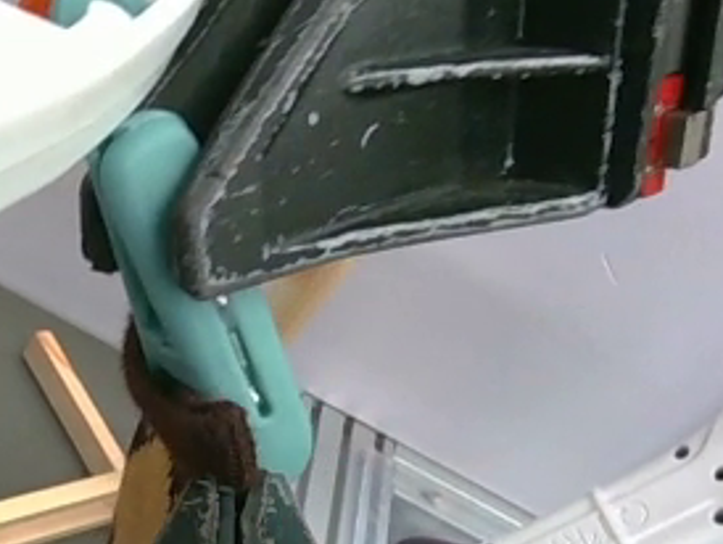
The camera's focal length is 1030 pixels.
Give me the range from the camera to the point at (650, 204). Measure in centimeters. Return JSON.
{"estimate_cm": 73.2}

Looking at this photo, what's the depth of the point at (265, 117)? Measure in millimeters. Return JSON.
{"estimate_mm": 137}

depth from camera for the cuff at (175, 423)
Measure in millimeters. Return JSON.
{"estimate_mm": 145}

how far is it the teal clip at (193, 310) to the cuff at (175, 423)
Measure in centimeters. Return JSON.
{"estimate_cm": 1.7}

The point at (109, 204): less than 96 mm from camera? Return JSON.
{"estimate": false}

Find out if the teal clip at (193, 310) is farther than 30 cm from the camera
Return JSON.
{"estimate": false}

